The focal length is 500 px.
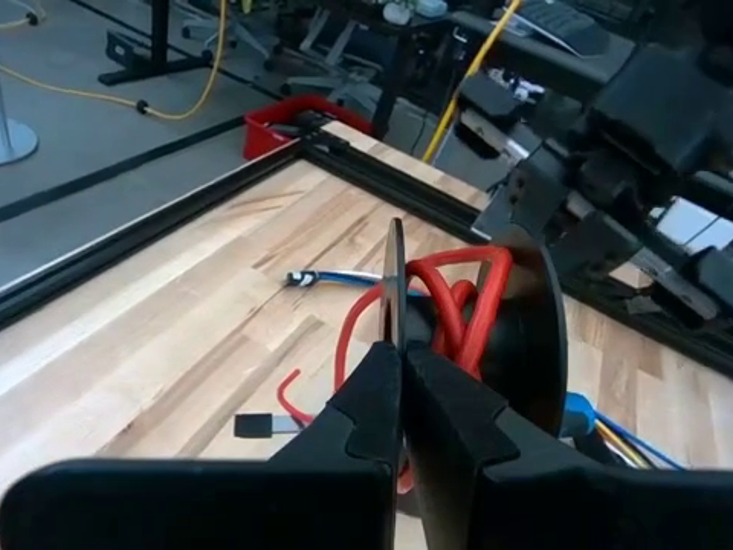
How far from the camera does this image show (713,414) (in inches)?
23.55

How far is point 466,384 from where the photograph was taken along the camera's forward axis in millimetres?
81

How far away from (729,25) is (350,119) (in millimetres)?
2687

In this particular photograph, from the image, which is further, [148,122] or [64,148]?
[148,122]

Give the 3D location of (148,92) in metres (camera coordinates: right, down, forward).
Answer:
(-1.254, -1.049, 2.777)

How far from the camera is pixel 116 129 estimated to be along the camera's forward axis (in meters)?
2.365

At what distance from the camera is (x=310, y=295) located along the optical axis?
545 mm

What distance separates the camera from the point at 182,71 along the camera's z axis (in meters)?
3.154

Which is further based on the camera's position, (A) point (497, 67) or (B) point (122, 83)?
(B) point (122, 83)

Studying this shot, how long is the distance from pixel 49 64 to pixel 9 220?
4.942 ft

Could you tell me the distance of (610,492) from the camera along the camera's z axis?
1.35 inches

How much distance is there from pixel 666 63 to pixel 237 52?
12.365 feet

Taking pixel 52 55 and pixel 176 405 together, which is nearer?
pixel 176 405

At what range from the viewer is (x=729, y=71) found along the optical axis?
230 millimetres

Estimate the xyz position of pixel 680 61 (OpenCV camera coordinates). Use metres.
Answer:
(0.132, -0.089, 0.213)

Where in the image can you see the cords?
[452,306]

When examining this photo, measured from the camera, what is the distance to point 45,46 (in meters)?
2.855

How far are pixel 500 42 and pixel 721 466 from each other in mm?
831
